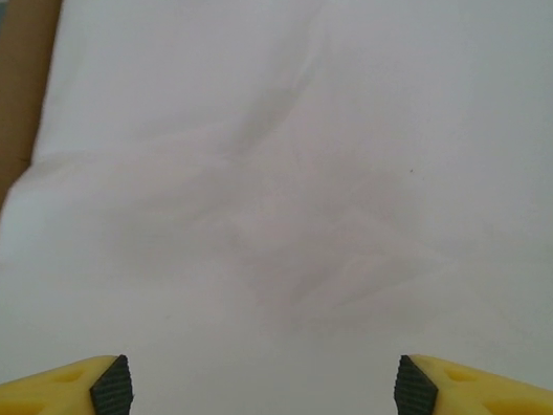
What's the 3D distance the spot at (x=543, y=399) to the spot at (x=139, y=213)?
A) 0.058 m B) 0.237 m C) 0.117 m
C
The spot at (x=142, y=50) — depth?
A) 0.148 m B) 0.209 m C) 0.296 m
A
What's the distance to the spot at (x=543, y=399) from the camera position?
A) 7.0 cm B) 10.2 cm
A
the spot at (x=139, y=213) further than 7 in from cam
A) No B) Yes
A
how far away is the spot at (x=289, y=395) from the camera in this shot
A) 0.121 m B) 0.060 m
A
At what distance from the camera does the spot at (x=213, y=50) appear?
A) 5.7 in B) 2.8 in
A
